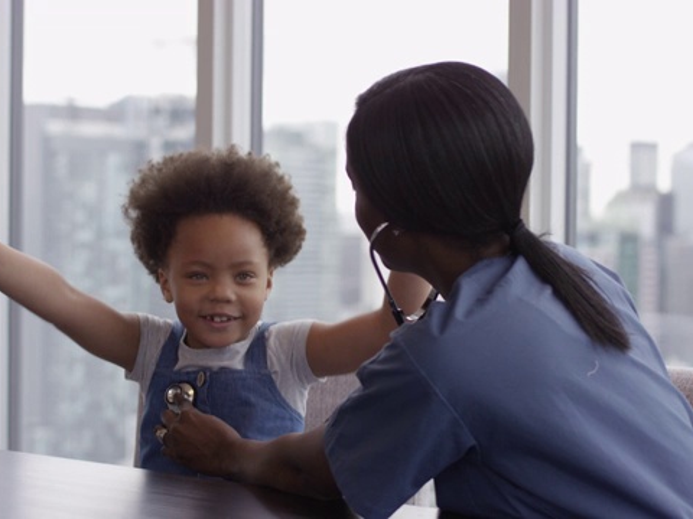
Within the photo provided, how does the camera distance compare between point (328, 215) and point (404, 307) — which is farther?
point (328, 215)

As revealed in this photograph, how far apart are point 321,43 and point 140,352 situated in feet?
4.14

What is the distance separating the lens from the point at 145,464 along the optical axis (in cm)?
191

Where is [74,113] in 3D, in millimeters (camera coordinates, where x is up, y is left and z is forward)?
(431, 801, 3608)

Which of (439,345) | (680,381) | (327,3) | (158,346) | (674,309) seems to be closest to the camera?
(439,345)

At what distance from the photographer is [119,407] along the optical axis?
3.49m

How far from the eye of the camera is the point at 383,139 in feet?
3.88

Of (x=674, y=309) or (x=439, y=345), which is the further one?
(x=674, y=309)

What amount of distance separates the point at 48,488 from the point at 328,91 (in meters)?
1.85

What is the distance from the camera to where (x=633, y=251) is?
250 centimetres

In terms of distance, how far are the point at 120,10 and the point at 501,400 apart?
8.62 ft

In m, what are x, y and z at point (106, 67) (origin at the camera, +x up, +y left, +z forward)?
(0.55, 0.69, 3.51)

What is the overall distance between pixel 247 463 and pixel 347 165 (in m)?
0.36

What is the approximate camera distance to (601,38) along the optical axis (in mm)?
2538

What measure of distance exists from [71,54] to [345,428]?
2.63 meters

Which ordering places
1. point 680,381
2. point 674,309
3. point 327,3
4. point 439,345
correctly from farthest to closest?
1. point 327,3
2. point 674,309
3. point 680,381
4. point 439,345

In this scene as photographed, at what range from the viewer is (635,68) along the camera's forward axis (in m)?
2.47

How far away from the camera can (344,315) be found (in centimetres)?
304

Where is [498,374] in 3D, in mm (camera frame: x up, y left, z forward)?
(-102, -135, 1088)

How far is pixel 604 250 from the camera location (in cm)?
255

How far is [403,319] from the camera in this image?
1.40 m

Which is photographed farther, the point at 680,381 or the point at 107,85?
the point at 107,85

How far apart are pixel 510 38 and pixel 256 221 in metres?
0.83
